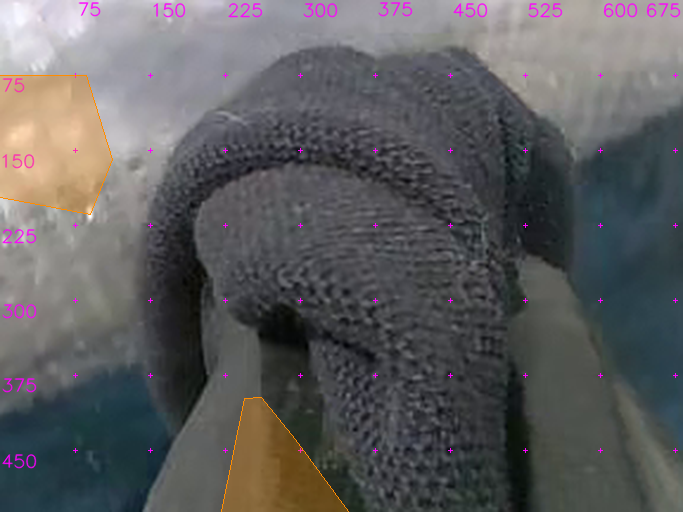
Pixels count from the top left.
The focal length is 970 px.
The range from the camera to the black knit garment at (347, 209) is 71 millimeters.
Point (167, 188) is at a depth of 90 millimeters.
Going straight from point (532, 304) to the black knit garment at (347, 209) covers 20 millimeters.
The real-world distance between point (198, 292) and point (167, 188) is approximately 11 millimeters.
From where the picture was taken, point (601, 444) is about 66 millimeters away.
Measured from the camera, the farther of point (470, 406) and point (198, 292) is point (198, 292).
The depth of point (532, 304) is 82 millimeters.
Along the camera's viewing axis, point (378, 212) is 71 millimeters out.
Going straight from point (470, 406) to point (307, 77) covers 37 millimeters.
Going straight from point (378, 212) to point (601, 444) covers 22 millimeters.
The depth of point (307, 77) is 86 millimeters.
